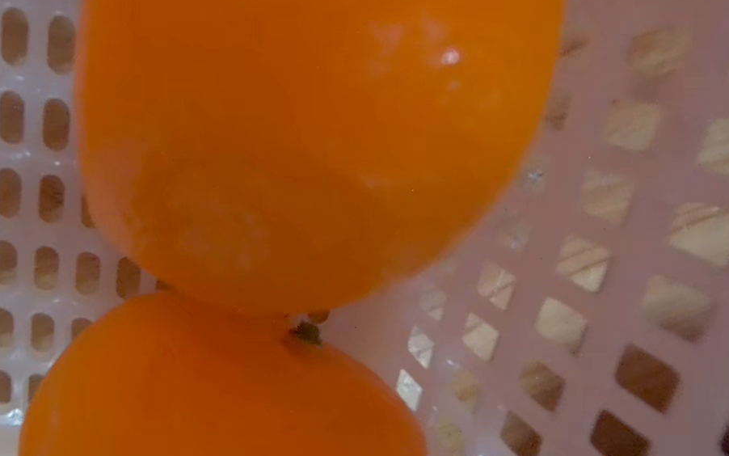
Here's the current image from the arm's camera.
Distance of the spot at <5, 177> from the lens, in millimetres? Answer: 105 mm
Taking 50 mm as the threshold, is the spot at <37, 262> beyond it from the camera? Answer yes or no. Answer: yes
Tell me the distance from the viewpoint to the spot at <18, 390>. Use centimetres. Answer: 12 cm
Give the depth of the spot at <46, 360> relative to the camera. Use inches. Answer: 5 in
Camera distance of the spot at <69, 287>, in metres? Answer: 0.12 m
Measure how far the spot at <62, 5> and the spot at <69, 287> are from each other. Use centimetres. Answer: 6 cm
